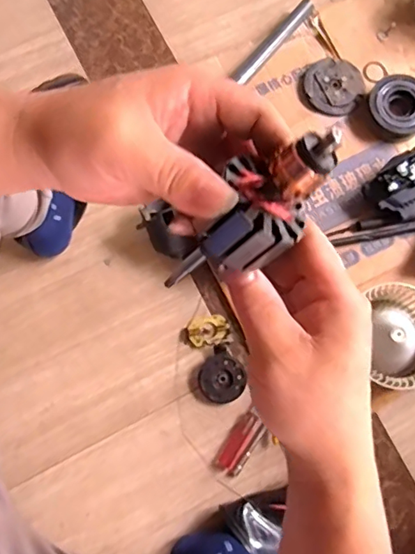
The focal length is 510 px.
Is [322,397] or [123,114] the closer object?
[123,114]

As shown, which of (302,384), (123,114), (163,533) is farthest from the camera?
(163,533)

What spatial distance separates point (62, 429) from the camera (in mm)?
754

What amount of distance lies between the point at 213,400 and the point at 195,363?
0.200 feet

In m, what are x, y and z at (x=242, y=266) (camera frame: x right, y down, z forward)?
(0.017, -0.005, 0.245)

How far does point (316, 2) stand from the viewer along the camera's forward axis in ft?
2.986

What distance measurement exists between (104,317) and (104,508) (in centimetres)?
27.3

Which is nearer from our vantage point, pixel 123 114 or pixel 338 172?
pixel 123 114

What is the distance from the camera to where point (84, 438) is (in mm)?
754

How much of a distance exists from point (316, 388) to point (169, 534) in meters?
0.584

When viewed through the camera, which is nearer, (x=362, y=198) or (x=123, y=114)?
(x=123, y=114)

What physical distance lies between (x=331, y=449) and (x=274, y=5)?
88.5cm

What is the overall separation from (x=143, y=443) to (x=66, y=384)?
14.4cm

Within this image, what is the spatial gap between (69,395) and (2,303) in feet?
0.571

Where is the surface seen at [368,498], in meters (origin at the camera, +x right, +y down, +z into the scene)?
(0.079, 0.108, 0.251)

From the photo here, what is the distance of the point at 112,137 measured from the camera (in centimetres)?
21.6

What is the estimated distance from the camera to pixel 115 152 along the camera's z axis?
219mm

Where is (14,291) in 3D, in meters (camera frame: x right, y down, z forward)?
(-0.298, 0.023, 0.790)

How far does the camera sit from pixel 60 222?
738 mm

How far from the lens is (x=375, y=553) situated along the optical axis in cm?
24.6

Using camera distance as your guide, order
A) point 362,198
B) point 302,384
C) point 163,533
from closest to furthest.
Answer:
point 302,384, point 163,533, point 362,198

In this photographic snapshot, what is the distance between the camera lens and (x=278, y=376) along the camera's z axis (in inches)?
9.64

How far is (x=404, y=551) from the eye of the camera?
736mm
